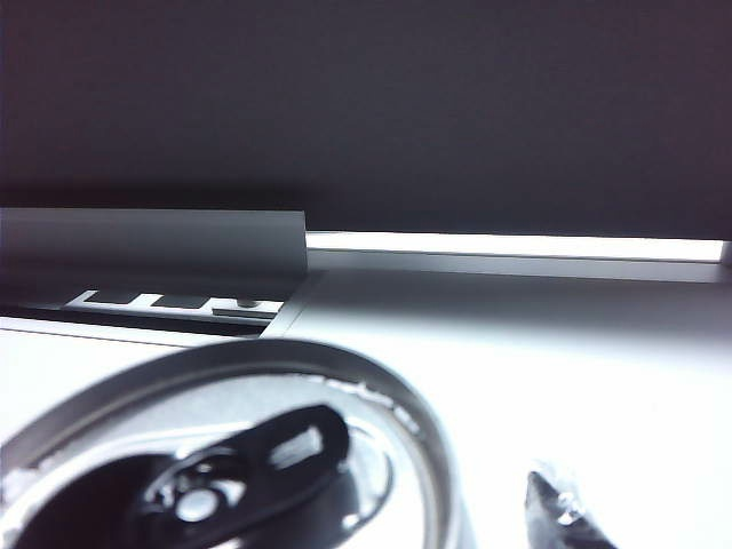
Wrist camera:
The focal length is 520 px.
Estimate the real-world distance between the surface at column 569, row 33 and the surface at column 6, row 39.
Somewhere around 44.2 centimeters.
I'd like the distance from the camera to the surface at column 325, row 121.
38.3 centimeters from the camera.
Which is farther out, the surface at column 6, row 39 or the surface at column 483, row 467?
The surface at column 6, row 39, I'd say.
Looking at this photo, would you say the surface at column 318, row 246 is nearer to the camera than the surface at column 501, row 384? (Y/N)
N
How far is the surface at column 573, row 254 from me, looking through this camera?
Maybe 40.3 centimeters.
